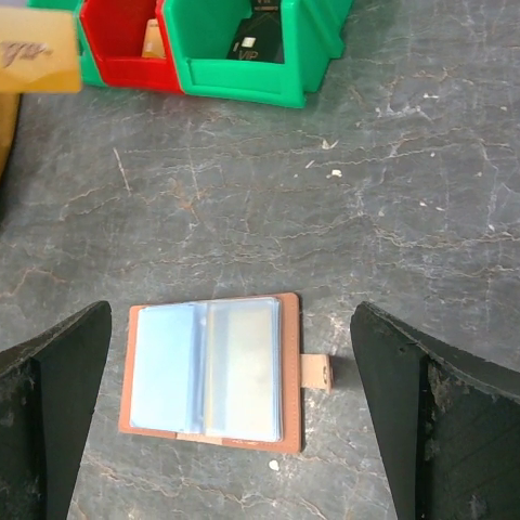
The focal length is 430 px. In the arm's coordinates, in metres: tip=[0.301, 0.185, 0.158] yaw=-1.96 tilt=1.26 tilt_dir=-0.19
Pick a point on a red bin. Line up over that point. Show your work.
Red bin: at (113, 24)
Going straight down, the gripper lands at: (353, 348)
Gap right in the picture ≈ -0.188 m
Gap up in the picture ≈ 0.322 m
Picture right, in the arm's axes = (cos(yaw), sin(yaw)) = (cos(-1.96), sin(-1.96)) = (-0.379, -0.925)
Picture up, in the arm's axes = (-sin(yaw), cos(yaw)) = (0.925, -0.379)
Move = gap right * picture right + gap up * picture up = -0.188 * (-0.379, -0.925) + 0.322 * (0.925, -0.379) = (0.369, 0.052) m
Goal = tip + move = (0.301, 0.185) + (0.369, 0.052) = (0.670, 0.237) m
Distance to move = sqrt(0.369^2 + 0.052^2) = 0.373 m
Lined up before the move (within 0.02 m)? 0.373 >= 0.02, so no
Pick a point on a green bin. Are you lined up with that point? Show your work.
Green bin: at (202, 26)
Going straight down, the gripper lands at: (353, 348)
Gap right in the picture ≈ -0.082 m
Gap up in the picture ≈ 0.259 m
Picture right, in the arm's axes = (cos(yaw), sin(yaw)) = (cos(-1.96), sin(-1.96)) = (-0.379, -0.925)
Picture up, in the arm's axes = (-sin(yaw), cos(yaw)) = (0.925, -0.379)
Move = gap right * picture right + gap up * picture up = -0.082 * (-0.379, -0.925) + 0.259 * (0.925, -0.379) = (0.271, -0.022) m
Goal = tip + move = (0.301, 0.185) + (0.271, -0.022) = (0.572, 0.163) m
Distance to move = sqrt(0.271^2 + (-0.022)^2) = 0.272 m
Lined up (within 0.02 m)? 0.272 >= 0.02, so no
